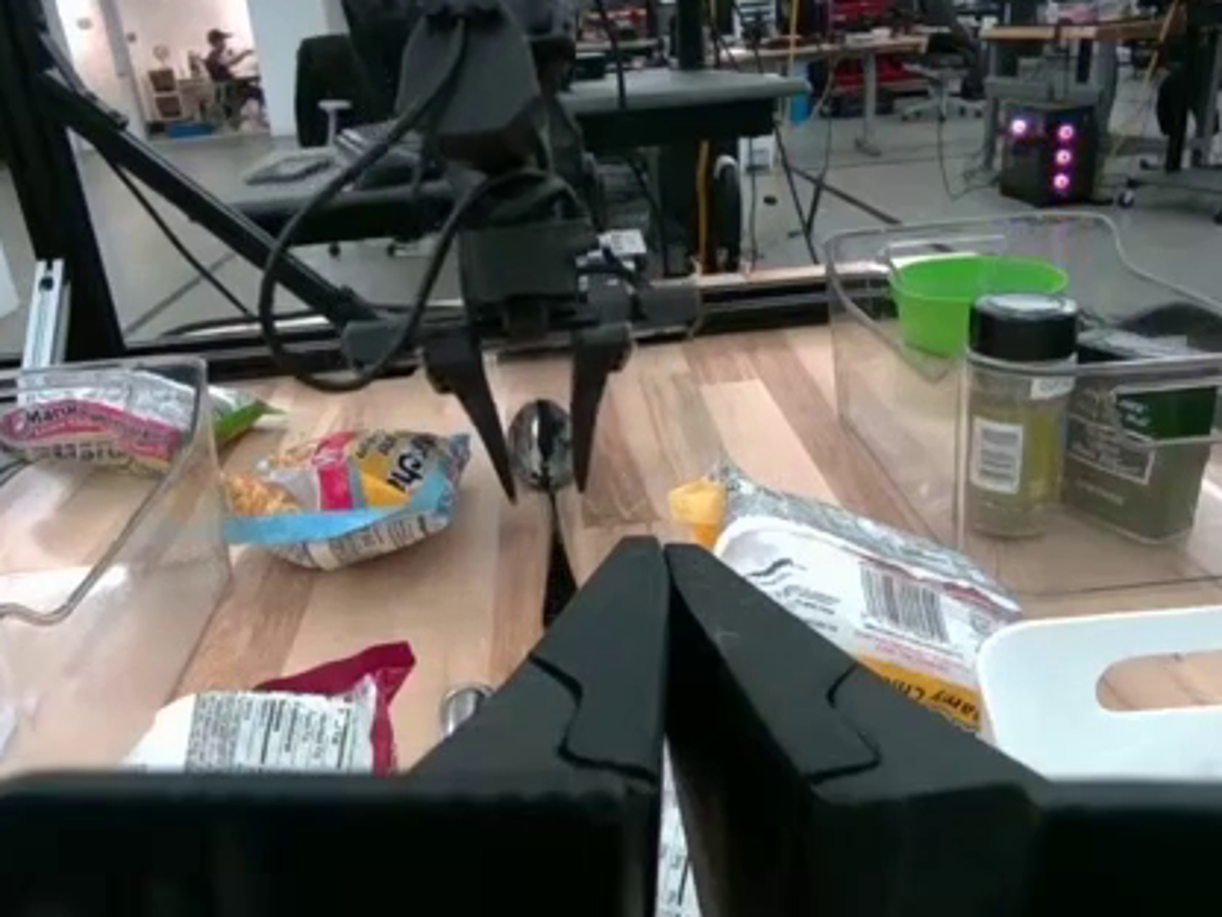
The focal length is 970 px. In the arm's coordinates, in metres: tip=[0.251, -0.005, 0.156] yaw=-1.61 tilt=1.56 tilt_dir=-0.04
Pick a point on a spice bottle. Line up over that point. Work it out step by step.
Spice bottle: at (1023, 324)
Spot straight below the gripper: below the image
Offset right in the image: about 0.174 m
Offset up in the image: about 0.299 m
Image right, in the arm's axes = (cos(yaw), sin(yaw)) = (cos(-1.61), sin(-1.61)) = (-0.039, -0.999)
Image up, in the arm's axes = (-sin(yaw), cos(yaw)) = (0.999, -0.039)
Move = offset right * image right + offset up * image up = 0.174 * (-0.039, -0.999) + 0.299 * (0.999, -0.039) = (0.292, -0.185) m
Target = tip + move = (0.251, -0.005) + (0.292, -0.185) = (0.543, -0.190) m
Distance to move = sqrt(0.292^2 + (-0.185)^2) = 0.346 m
Lined up before the move (within 0.02 m)? 0.346 >= 0.02, so no
